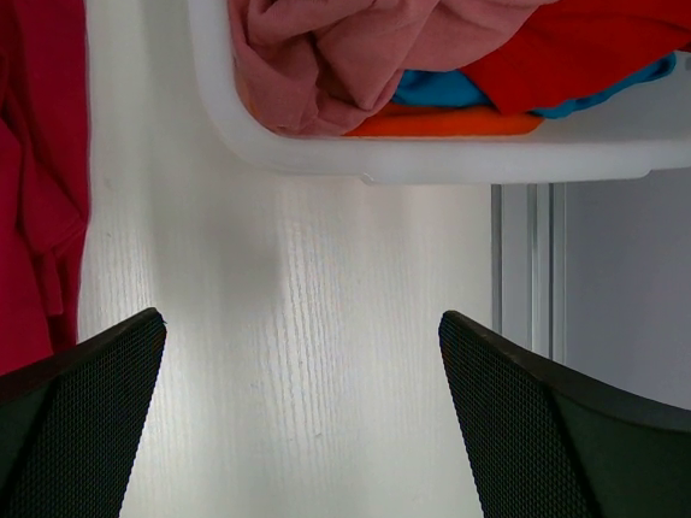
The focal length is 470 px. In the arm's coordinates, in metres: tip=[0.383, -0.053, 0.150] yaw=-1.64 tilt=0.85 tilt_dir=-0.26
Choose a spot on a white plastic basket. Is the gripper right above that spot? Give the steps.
White plastic basket: pixel (633, 136)
Going straight down, the gripper lands at: (256, 283)
Gap right in the picture ≈ 0.165 m
Gap up in the picture ≈ 0.075 m
Picture right, in the arm's axes = (cos(yaw), sin(yaw)) = (cos(-1.64), sin(-1.64)) = (-0.069, -0.998)
Picture up, in the arm's axes = (-sin(yaw), cos(yaw)) = (0.998, -0.069)
Move = gap right × picture right + gap up × picture up = 0.165 × (-0.069, -0.998) + 0.075 × (0.998, -0.069) = (0.063, -0.170) m
New position = tip + move = (0.383, -0.053) + (0.063, -0.170) = (0.446, -0.223) m
Distance to move = √(0.063² + (-0.170)²) = 0.181 m
Lined up (within 0.02 m)? 0.181 ≥ 0.02, so no
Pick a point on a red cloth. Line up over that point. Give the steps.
Red cloth: pixel (5, 142)
Going straight down, the gripper lands at: (256, 283)
Gap right in the picture ≈ -0.119 m
Gap up in the picture ≈ 0.071 m
Picture right, in the arm's axes = (cos(yaw), sin(yaw)) = (cos(-1.64), sin(-1.64)) = (-0.069, -0.998)
Picture up, in the arm's axes = (-sin(yaw), cos(yaw)) = (0.998, -0.069)
Move = gap right × picture right + gap up × picture up = -0.119 × (-0.069, -0.998) + 0.071 × (0.998, -0.069) = (0.079, 0.114) m
New position = tip + move = (0.383, -0.053) + (0.079, 0.114) = (0.462, 0.061) m
Distance to move = √(0.079² + 0.114²) = 0.139 m
Lined up before moving (within 0.02 m)? 0.139 ≥ 0.02, so no
